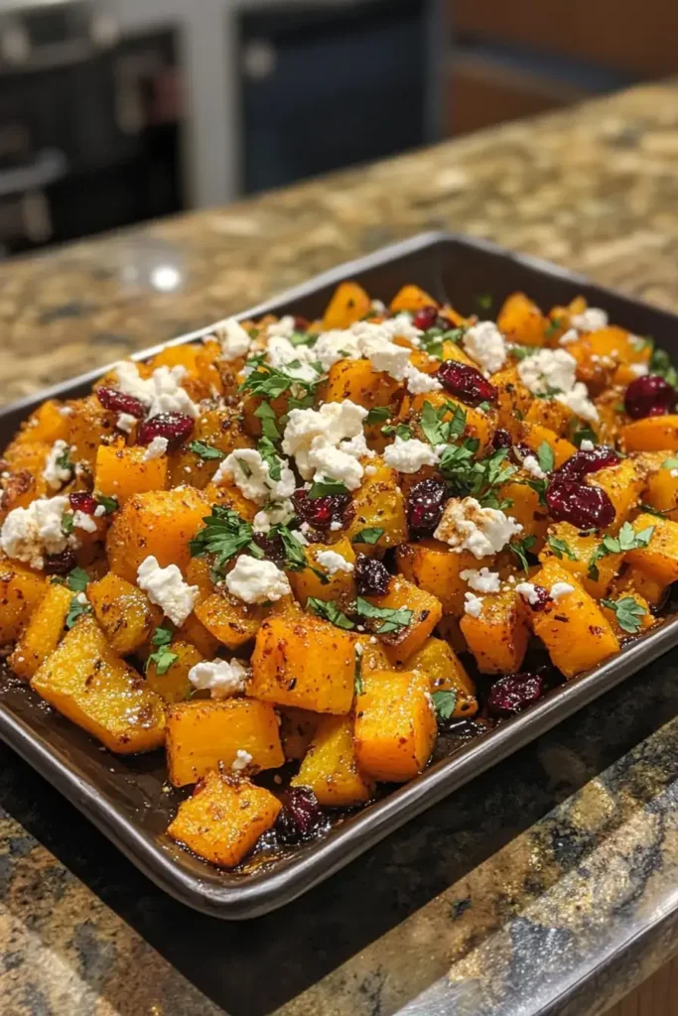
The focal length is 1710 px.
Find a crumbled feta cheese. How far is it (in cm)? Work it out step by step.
Position in the image: (474, 527)
Edges: (439, 522), (520, 532)
Span in pixels = sqrt((520 - 439)^2 + (532 - 522)^2) = 82 px
True span: about 2.1 cm
Distance from the camera = focal length * true span / span in pixels = 1710 * 2.1 / 82 = 43.8 cm
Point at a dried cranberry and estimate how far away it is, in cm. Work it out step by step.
Position in the image: (580, 505)
Edges: (546, 493), (614, 516)
Span in pixels = sqrt((614 - 546)^2 + (516 - 493)^2) = 72 px
True span: about 1.9 cm
Distance from the camera = focal length * true span / span in pixels = 1710 * 1.9 / 72 = 45.1 cm
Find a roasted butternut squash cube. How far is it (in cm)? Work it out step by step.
Position in the image: (100, 691)
Edges: (58, 647), (156, 747)
Span in pixels = sqrt((156 - 58)^2 + (747 - 647)^2) = 140 px
True span: about 3.5 cm
Distance from the camera = focal length * true span / span in pixels = 1710 * 3.5 / 140 = 42.8 cm
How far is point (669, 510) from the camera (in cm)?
46.8
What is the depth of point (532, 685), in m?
0.433
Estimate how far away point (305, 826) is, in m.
0.405
